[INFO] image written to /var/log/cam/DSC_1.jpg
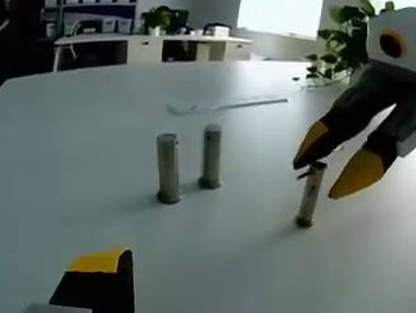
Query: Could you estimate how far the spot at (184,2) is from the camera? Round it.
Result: The camera sees the spot at (184,2) at a depth of 481 centimeters.
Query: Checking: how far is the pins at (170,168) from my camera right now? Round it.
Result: From where the picture was taken, the pins at (170,168) are about 25 centimeters away.
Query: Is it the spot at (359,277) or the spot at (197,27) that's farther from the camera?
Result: In terms of distance to the camera, between the spot at (359,277) and the spot at (197,27) the larger belongs to the spot at (197,27).
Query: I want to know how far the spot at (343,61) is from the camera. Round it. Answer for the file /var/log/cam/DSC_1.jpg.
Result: Along the camera's viewing axis, the spot at (343,61) is 76 centimeters out.
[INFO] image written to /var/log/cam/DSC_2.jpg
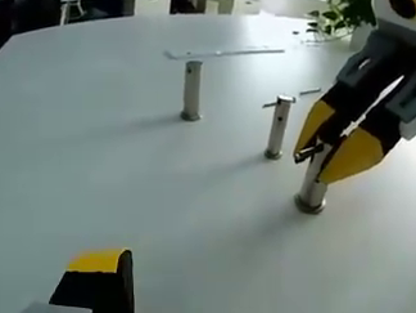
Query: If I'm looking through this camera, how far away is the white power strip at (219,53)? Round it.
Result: Seen from the camera, the white power strip at (219,53) lies at a depth of 54 centimeters.
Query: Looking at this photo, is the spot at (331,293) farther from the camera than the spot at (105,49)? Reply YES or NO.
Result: NO
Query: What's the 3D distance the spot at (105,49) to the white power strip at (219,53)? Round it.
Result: The white power strip at (219,53) lies at a distance from the spot at (105,49) of about 26 centimeters.
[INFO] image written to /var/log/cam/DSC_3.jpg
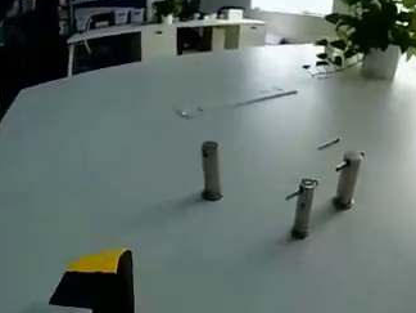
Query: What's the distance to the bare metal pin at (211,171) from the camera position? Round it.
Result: From where the picture was taken, the bare metal pin at (211,171) is about 29 centimeters away.
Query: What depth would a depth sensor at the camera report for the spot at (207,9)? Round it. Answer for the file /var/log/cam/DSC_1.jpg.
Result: From the look of it, the spot at (207,9) is 468 centimeters from the camera.
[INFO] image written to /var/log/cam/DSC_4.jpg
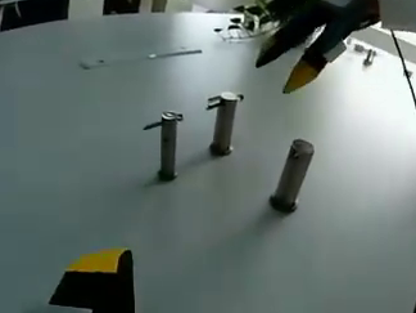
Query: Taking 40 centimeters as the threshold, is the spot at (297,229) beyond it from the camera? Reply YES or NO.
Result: NO
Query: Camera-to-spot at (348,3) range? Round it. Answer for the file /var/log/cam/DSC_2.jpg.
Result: The z-distance from the camera to the spot at (348,3) is 70 centimeters.
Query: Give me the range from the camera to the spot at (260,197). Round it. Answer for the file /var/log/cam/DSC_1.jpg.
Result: The range from the camera to the spot at (260,197) is 28 centimeters.
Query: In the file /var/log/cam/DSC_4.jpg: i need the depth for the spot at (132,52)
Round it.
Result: The estimated depth of the spot at (132,52) from the camera is 56 centimeters.
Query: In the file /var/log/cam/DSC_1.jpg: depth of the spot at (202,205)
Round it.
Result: The spot at (202,205) appears at a camera distance of 27 centimeters.
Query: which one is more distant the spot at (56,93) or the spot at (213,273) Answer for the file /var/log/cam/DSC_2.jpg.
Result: Looking at the spot at (56,93) and the spot at (213,273), the one further back is the spot at (56,93).
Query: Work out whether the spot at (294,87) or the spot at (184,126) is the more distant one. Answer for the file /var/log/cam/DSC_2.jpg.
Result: Of the spot at (294,87) and the spot at (184,126), the one with the larger depth is the spot at (294,87).
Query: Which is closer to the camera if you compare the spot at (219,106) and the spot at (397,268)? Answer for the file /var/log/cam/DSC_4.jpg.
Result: Of the spot at (219,106) and the spot at (397,268), nearest the camera position is the spot at (397,268).
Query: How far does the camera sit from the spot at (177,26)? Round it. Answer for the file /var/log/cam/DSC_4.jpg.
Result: The camera sees the spot at (177,26) at a depth of 85 centimeters.
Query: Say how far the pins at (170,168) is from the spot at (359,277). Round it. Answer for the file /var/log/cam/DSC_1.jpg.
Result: The 3D distance between the pins at (170,168) and the spot at (359,277) comes to 19 centimeters.
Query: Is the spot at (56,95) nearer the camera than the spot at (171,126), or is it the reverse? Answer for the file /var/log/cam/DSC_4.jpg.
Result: Comparing the spot at (56,95) with the spot at (171,126), the nearer to the camera is the spot at (171,126).
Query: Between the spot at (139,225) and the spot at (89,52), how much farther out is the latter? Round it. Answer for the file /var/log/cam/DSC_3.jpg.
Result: The depth offset of the spot at (89,52) relative to the spot at (139,225) is 348 centimeters.
